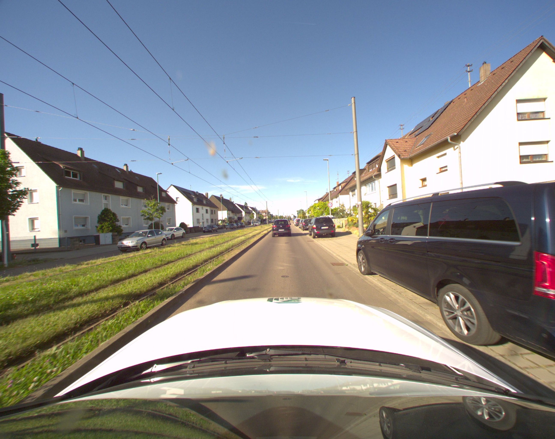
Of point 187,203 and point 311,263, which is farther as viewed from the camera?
point 187,203

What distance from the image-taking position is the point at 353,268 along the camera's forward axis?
6.65 m

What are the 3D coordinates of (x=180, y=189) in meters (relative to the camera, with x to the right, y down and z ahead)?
(-26.17, -7.46, 53.96)

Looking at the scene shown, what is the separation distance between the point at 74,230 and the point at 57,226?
1.60 m

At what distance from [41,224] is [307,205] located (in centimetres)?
4658

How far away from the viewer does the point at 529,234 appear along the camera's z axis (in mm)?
1863

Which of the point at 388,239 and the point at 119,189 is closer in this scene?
the point at 388,239

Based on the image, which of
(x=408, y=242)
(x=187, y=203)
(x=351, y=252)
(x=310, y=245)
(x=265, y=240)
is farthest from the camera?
(x=187, y=203)

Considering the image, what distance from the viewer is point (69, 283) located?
516cm

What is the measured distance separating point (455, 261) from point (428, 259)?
1.80ft

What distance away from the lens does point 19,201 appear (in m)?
10.7

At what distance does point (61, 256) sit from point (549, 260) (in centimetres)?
2102

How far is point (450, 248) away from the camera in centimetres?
260

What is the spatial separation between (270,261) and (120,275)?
471 cm

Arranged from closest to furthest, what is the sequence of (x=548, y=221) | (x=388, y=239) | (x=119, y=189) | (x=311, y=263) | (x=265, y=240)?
(x=548, y=221) < (x=388, y=239) < (x=311, y=263) < (x=265, y=240) < (x=119, y=189)

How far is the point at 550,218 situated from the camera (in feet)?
5.91

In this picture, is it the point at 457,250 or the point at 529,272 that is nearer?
the point at 529,272

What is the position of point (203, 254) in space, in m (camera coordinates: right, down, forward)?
(-3.60, 1.63, 9.54)

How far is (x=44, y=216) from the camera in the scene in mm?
21089

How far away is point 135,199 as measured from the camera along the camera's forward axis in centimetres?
3205

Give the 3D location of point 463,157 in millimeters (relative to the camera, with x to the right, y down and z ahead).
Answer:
(11796, -3868, 13488)

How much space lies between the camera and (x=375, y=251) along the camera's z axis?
4809 mm

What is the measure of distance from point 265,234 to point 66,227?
20.9 metres
